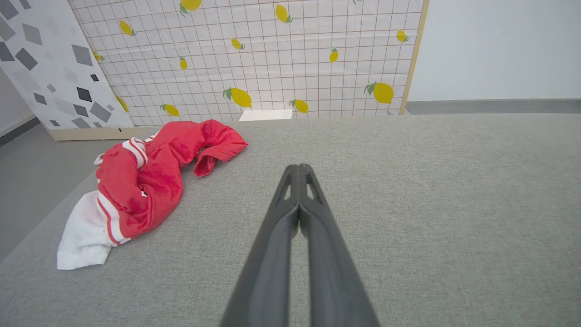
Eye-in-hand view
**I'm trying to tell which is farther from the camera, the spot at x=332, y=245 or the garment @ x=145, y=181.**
the garment @ x=145, y=181

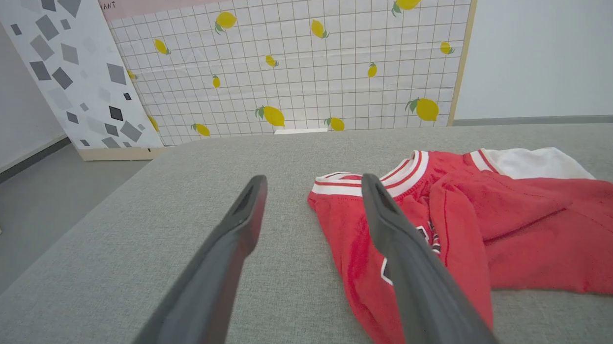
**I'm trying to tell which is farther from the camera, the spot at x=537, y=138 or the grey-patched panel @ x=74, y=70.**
the grey-patched panel @ x=74, y=70

